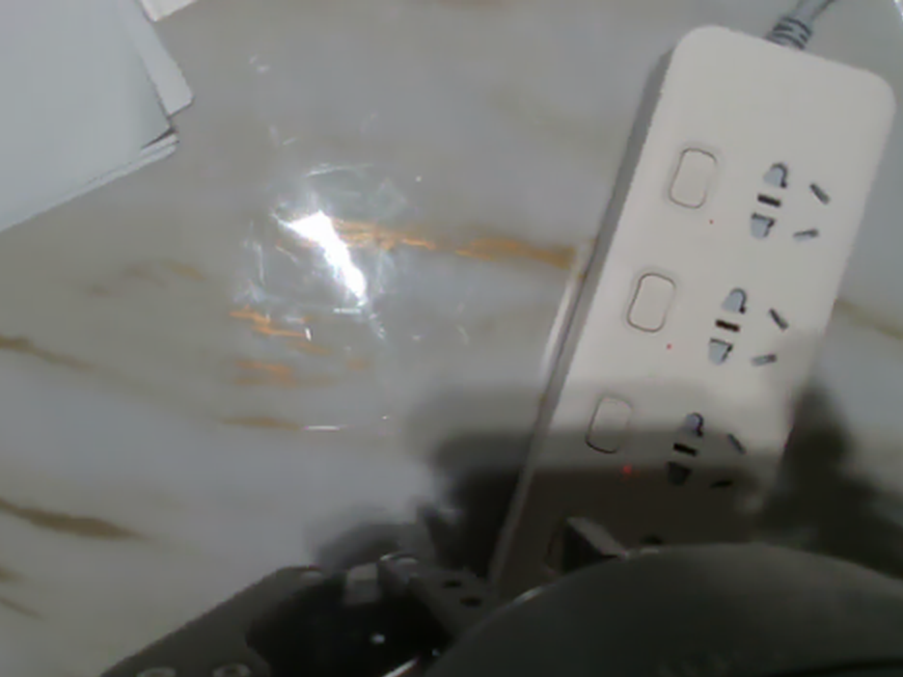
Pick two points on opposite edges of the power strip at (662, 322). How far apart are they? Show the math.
Real size ~ 7.6 cm
Endpoints: (578, 293), (807, 374)
Apparent size = sqrt((807 - 578)**2 + (374 - 293)**2) = 243 px
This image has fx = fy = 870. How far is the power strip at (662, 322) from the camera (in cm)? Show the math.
Depth = focal length * real size / apparent size = 870 * 7.6 / 243 = 27.2 cm
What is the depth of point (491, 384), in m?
0.31
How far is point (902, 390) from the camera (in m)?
0.31
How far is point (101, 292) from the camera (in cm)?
32.0
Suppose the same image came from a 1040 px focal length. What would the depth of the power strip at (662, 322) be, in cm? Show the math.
Depth = focal length * real size / apparent size = 1040 * 7.6 / 243 = 32.5 cm
